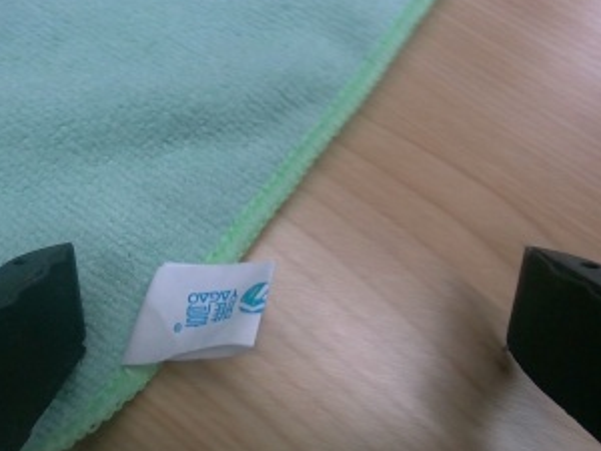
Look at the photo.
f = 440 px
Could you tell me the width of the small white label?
approximately 2.7 cm

